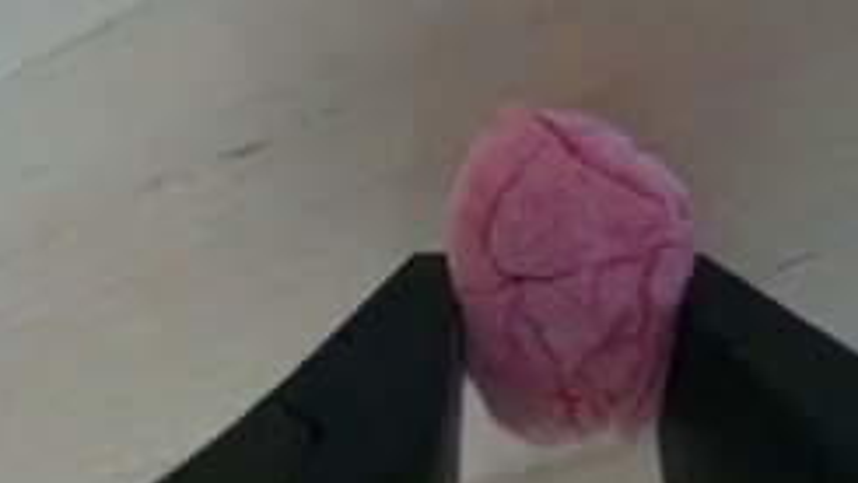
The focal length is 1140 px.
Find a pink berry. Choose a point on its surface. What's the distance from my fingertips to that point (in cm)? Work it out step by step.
Where the fingertips would meet: pixel (529, 303), depth: about 11.0 cm
Pink berry: pixel (572, 215), depth: about 9.7 cm
Forward = object depth - fingertip depth = 9.7 - 11.0 = -1.3 cm
Right of the fingertips: about 0.3 cm
Down from the fingertips: about -1.0 cm
Total distance = sqrt(forward^2 + right^2 + down^2) = sqrt((-1.3)^2 + 0.3^2 + (-1.0)^2) = 1.7 cm
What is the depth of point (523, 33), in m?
0.110
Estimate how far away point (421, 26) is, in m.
0.112
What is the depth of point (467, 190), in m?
0.101
